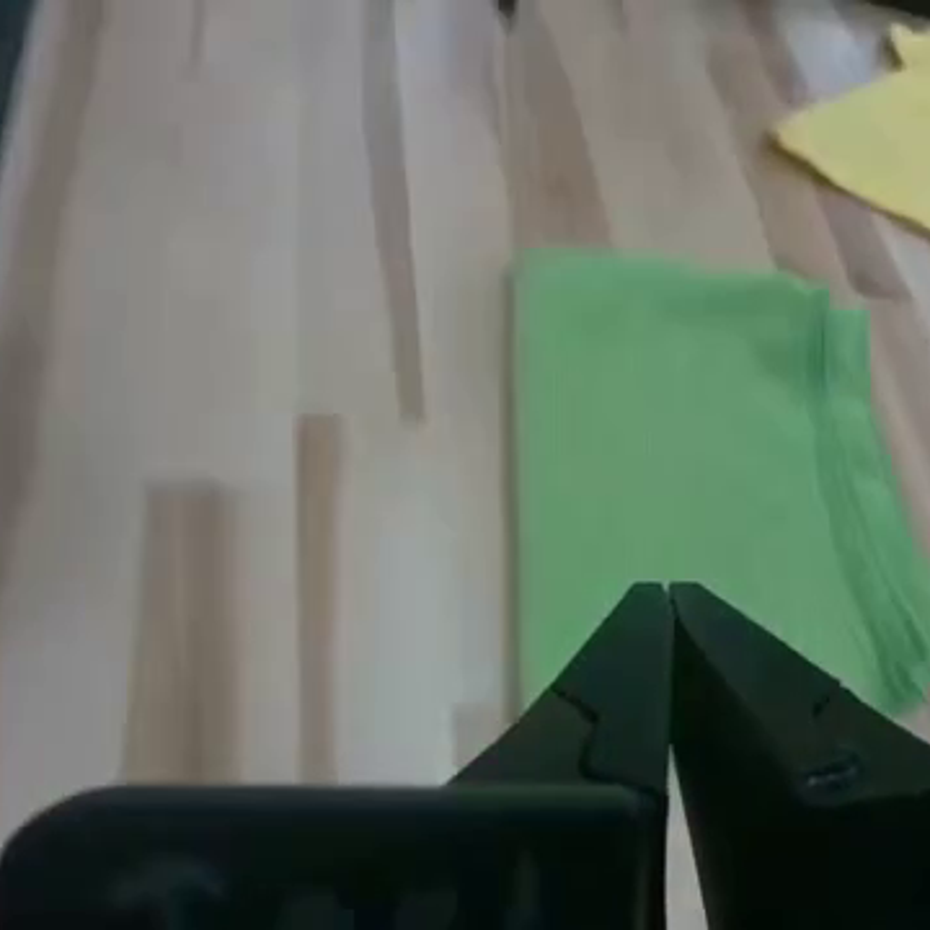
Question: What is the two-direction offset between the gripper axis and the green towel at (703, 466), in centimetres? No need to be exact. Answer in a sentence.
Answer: It's 4 centimetres right and 6 centimetres down.

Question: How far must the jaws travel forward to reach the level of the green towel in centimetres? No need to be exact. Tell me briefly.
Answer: Something like 21 centimetres.

